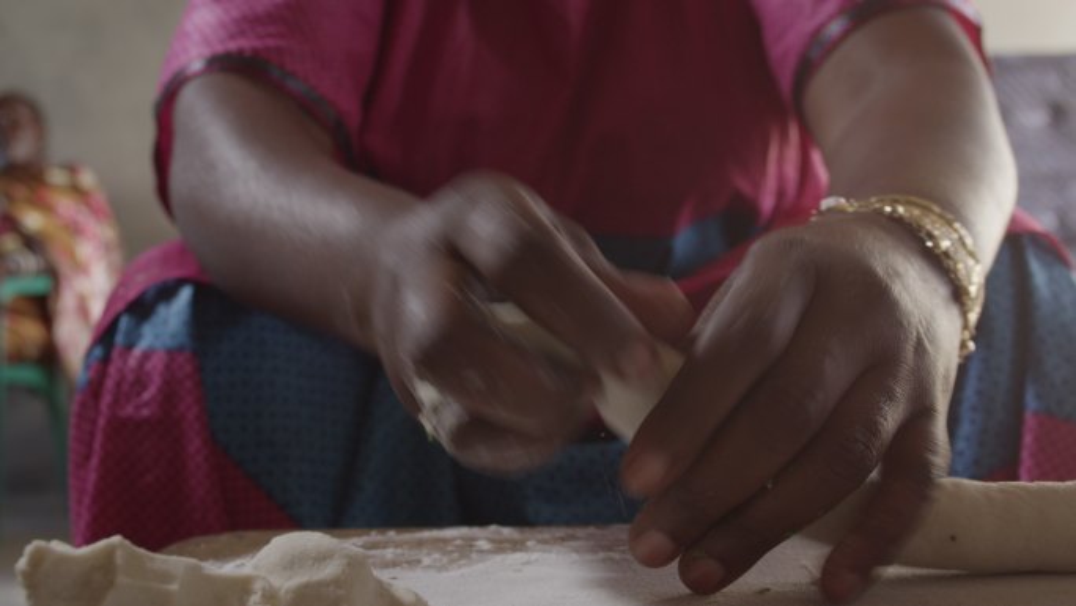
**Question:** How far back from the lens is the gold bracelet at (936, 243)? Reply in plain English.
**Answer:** From the lens, the gold bracelet at (936, 243) is about 24.9 inches away.

